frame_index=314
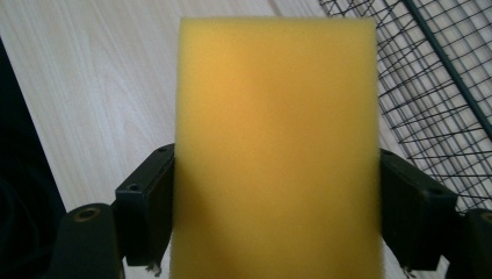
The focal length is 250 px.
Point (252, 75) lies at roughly 7.9 cm from the camera.
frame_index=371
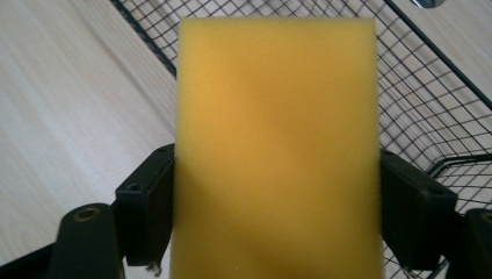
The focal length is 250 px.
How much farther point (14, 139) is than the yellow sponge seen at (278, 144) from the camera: 14.7 cm.
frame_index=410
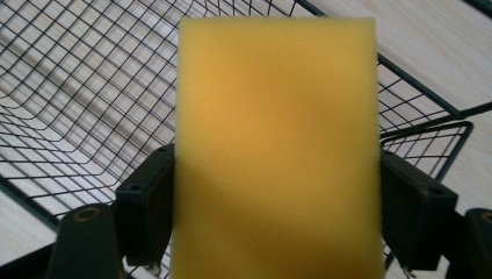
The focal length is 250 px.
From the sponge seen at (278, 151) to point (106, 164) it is 15.4 cm.
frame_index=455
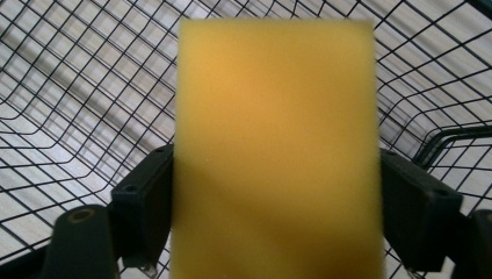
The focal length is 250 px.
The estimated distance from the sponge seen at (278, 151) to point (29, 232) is 16.0 cm.
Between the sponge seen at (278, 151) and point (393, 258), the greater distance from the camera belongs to point (393, 258).
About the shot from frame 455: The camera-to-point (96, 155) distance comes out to 14.7 cm.
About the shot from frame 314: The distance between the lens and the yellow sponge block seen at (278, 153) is 7.8 cm.
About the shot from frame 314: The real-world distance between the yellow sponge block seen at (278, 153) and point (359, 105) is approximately 3.0 cm.
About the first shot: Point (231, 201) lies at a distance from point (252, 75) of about 4.0 cm.
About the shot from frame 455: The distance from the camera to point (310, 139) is 7.9 cm.
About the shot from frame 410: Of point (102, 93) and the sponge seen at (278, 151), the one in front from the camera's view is the sponge seen at (278, 151).
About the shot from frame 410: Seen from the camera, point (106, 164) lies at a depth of 18.3 cm.
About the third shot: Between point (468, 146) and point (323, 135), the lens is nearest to point (323, 135).
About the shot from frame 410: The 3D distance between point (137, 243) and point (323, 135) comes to 6.1 cm.
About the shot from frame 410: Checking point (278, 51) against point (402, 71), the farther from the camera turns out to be point (402, 71).
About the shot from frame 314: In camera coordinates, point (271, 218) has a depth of 7.7 cm.
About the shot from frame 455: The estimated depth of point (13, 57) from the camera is 14.8 cm.
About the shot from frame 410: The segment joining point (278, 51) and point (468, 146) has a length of 20.2 cm.
